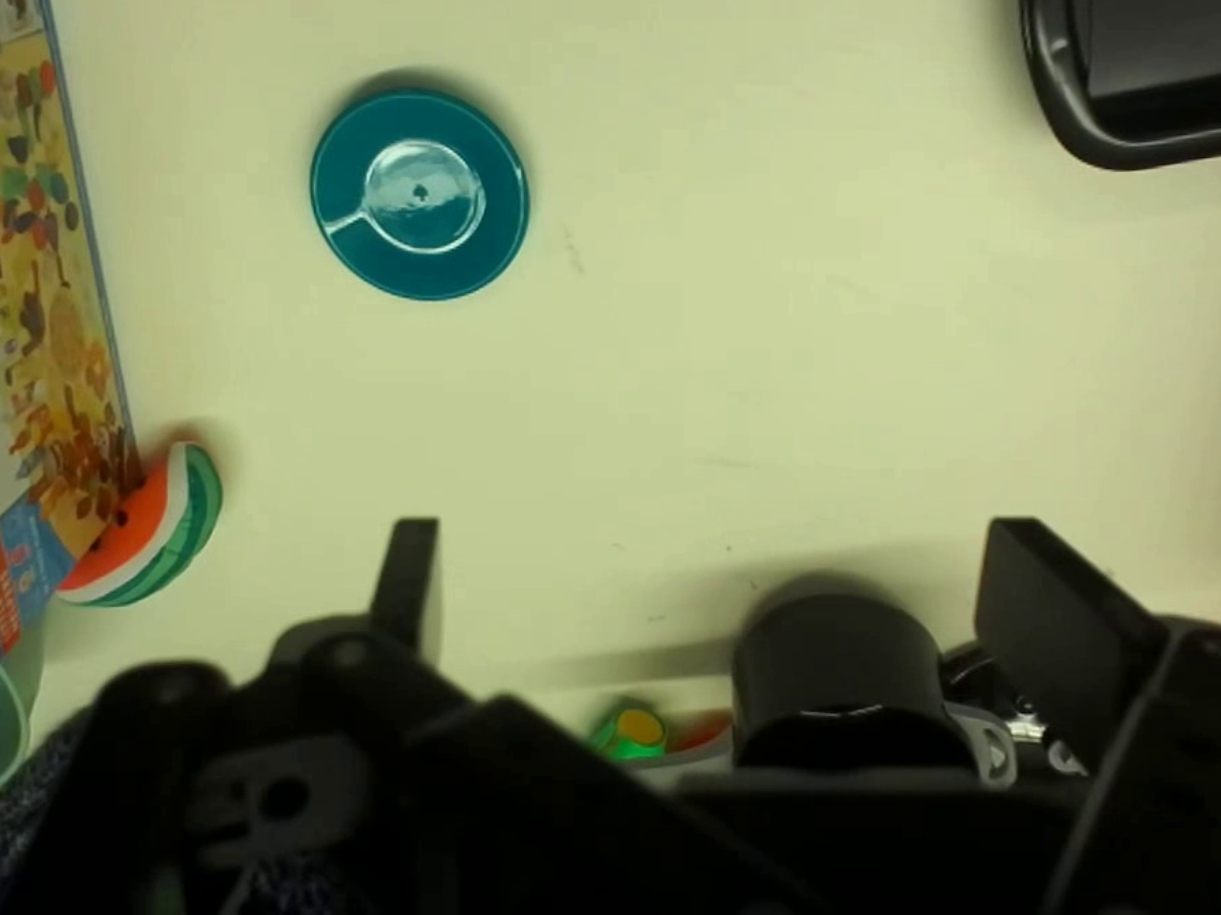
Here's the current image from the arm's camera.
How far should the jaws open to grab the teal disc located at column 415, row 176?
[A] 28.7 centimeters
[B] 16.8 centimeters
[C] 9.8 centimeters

C

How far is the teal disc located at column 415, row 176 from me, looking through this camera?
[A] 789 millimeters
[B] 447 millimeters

B

